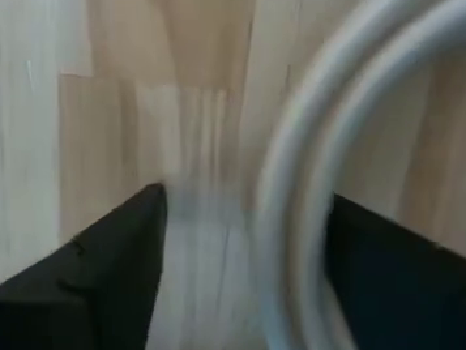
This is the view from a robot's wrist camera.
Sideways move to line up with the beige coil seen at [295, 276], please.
Right 0.011 m
